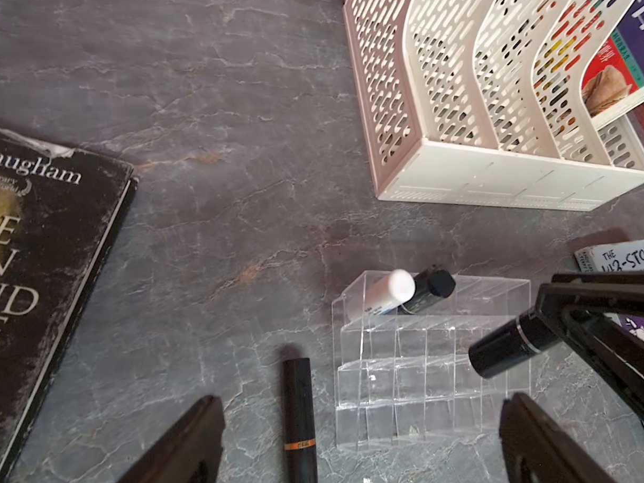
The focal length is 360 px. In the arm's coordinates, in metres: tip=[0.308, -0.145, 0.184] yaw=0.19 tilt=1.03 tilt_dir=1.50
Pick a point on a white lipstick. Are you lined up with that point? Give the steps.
White lipstick: pixel (395, 286)
Where the gripper would land if it went straight down: (257, 419)
Gap right in the image ~ 0.055 m
Gap up in the image ~ 0.062 m
Image right, in the arm's axes = (cos(yaw), sin(yaw)) = (cos(0.19), sin(0.19)) = (0.982, 0.189)
Image up, in the arm's axes = (-sin(yaw), cos(yaw)) = (-0.189, 0.982)
Move = gap right * image right + gap up * image up = 0.055 * (0.982, 0.189) + 0.062 * (-0.189, 0.982) = (0.042, 0.071) m
Target = tip + move = (0.308, -0.145) + (0.042, 0.071) = (0.350, -0.074) m
Distance to move = sqrt(0.042**2 + 0.071**2) = 0.082 m
Lined up (within 0.02 m)? 0.082 >= 0.02, so no
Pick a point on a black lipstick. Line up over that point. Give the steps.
Black lipstick: pixel (433, 286)
Where the gripper would land if it went straight down: (257, 419)
Gap right in the image ~ 0.076 m
Gap up in the image ~ 0.063 m
Image right, in the arm's axes = (cos(yaw), sin(yaw)) = (cos(0.19), sin(0.19)) = (0.982, 0.189)
Image up, in the arm's axes = (-sin(yaw), cos(yaw)) = (-0.189, 0.982)
Move = gap right * image right + gap up * image up = 0.076 * (0.982, 0.189) + 0.063 * (-0.189, 0.982) = (0.063, 0.076) m
Target = tip + move = (0.308, -0.145) + (0.063, 0.076) = (0.371, -0.069) m
Distance to move = sqrt(0.063**2 + 0.076**2) = 0.099 m
Already lined up (within 0.02 m)? 0.099 >= 0.02, so no
